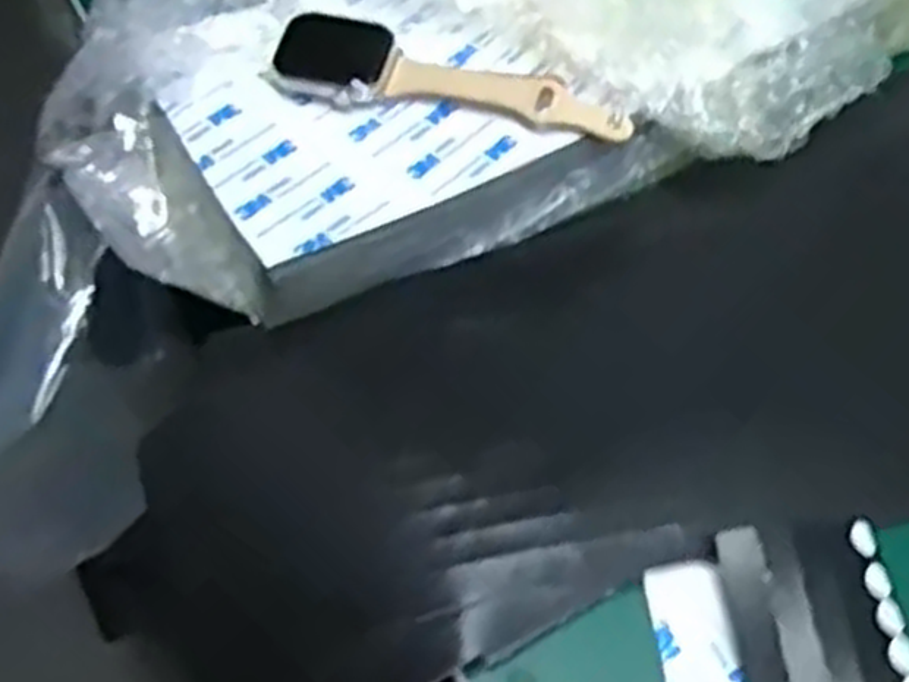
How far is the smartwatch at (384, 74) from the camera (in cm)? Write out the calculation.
Edge pixels: (272, 57), (633, 122)
True size ≈ 13.1 cm
Size in the image = √((633 − 272)² + (122 − 57)²) = 367 px
Focal length ≈ 1110 px
Depth = focal length × true size / size in the image = 1110 × 13.1 / 367 = 39.6 cm
